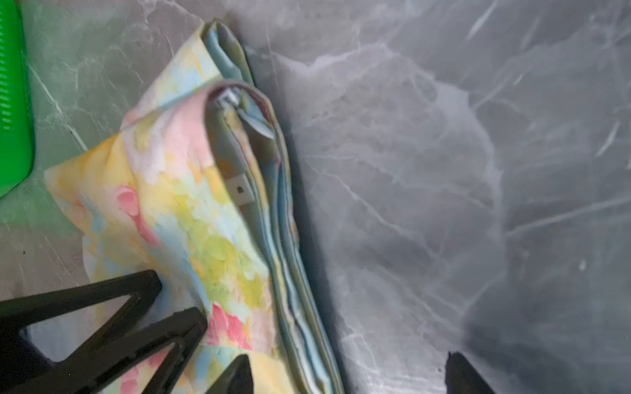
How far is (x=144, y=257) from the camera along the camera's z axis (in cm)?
20.1

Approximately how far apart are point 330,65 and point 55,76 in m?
0.324

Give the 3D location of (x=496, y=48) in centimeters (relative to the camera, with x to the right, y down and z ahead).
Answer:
(5.8, -4.5, 9.2)

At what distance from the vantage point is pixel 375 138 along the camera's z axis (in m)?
0.119

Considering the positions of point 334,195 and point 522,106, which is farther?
point 334,195

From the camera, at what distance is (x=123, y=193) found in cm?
17.2

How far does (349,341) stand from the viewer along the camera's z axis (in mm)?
129

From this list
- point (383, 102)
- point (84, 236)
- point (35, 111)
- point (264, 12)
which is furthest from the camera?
point (35, 111)

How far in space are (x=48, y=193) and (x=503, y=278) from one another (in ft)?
1.364

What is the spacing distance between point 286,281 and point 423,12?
11.0cm

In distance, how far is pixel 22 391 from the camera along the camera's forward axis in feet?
0.388

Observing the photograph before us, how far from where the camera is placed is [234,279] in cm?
14.2

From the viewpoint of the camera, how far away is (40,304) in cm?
17.1

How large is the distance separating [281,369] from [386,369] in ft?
0.146

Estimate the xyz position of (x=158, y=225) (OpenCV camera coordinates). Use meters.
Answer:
(-0.079, 0.014, 0.167)

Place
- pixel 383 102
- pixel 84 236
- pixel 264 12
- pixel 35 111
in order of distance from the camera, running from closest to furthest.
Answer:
pixel 383 102 → pixel 264 12 → pixel 84 236 → pixel 35 111

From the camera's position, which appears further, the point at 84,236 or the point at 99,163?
the point at 84,236

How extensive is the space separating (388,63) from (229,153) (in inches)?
2.74

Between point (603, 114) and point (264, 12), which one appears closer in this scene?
point (603, 114)

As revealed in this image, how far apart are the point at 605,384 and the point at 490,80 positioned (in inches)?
3.54

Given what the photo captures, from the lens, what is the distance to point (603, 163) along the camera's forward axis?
3.00 inches

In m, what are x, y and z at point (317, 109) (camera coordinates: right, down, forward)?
(0.002, -0.036, 0.135)

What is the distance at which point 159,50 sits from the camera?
8.34 inches
